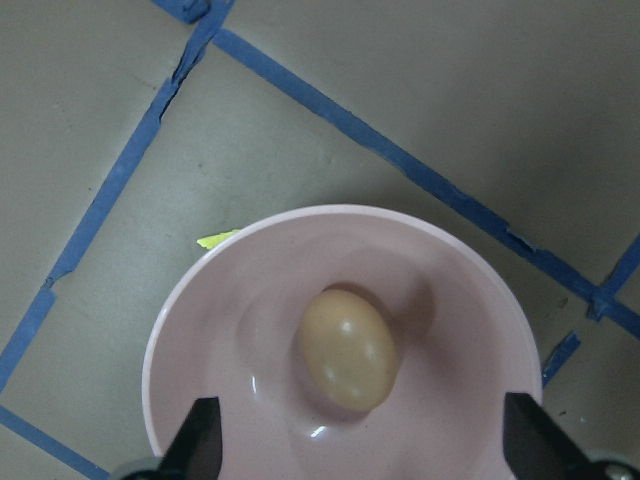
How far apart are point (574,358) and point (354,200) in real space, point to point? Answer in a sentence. The real-world distance between point (574,358) and point (354,200) is approximately 141 mm.
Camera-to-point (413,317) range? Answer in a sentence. Point (413,317) lies at roughly 226 mm from the camera.
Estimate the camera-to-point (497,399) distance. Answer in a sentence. From the viewpoint of this photo, point (497,399) is 192 mm away.
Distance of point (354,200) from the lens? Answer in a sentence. The z-distance from the camera to point (354,200) is 230 mm.
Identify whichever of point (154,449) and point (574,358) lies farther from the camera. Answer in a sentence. Depth comparison of point (154,449) and point (574,358): the farther is point (574,358).
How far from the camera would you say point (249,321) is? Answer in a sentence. In camera coordinates, point (249,321) has a depth of 228 mm.
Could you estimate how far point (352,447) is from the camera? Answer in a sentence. Seen from the camera, point (352,447) lies at a depth of 230 mm.
